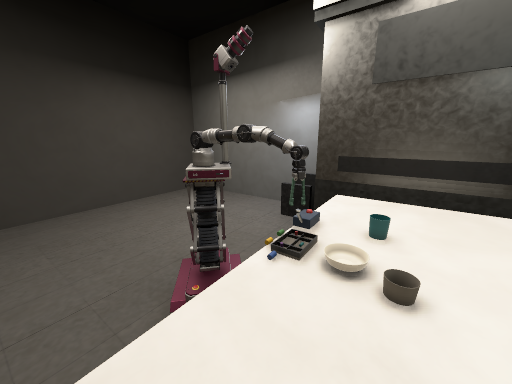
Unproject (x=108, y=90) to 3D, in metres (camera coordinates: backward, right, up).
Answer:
(-4.014, -2.707, 1.863)

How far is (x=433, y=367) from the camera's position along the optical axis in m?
0.419

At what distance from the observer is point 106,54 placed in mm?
3915

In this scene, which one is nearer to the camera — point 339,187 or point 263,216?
point 339,187

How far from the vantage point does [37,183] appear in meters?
3.414

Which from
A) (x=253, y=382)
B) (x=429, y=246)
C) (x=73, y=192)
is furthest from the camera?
(x=73, y=192)

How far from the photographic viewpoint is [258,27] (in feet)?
13.422

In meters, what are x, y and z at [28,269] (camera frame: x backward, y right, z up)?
(-2.204, -2.292, -0.781)

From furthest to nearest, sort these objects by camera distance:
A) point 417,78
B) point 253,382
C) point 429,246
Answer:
point 417,78 > point 429,246 > point 253,382

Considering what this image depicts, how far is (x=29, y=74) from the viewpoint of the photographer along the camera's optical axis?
318.9cm

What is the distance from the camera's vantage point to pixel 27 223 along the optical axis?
3384 mm

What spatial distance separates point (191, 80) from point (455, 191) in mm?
5549

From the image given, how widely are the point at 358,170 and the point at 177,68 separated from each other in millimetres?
4869

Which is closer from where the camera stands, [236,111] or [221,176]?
[221,176]

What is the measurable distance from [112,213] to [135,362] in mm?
4100

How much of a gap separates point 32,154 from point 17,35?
1636 millimetres

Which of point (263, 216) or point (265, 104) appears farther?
point (265, 104)

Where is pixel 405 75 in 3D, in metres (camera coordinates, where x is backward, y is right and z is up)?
(-1.726, 1.179, 0.919)

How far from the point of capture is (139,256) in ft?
7.996

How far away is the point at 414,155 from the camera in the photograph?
5.936 feet

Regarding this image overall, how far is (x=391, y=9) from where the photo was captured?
5.614ft

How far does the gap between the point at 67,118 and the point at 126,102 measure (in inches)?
41.01

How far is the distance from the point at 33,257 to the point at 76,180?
5.873 ft
